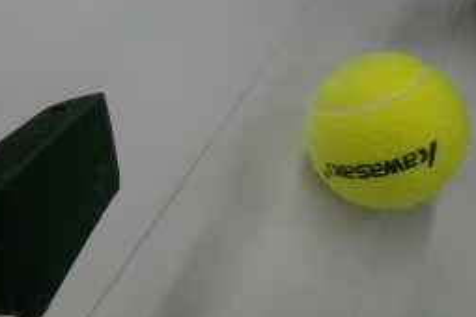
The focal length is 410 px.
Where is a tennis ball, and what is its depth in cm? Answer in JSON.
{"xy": [389, 127], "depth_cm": 14.6}
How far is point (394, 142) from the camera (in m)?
0.15
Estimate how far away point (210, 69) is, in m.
0.22
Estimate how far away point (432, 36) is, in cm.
27.1
